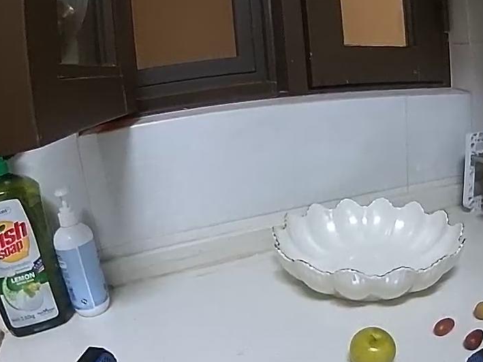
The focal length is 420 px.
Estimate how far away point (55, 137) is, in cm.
33.9
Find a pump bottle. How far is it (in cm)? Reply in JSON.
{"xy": [80, 259], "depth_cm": 52.3}
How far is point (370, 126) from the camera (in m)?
0.752
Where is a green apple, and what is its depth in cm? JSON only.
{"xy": [372, 351], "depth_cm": 39.9}
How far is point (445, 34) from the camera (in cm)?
82.8
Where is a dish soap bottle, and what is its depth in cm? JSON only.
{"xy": [19, 249], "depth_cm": 47.1}
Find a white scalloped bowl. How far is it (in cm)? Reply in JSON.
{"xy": [368, 249], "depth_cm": 68.9}
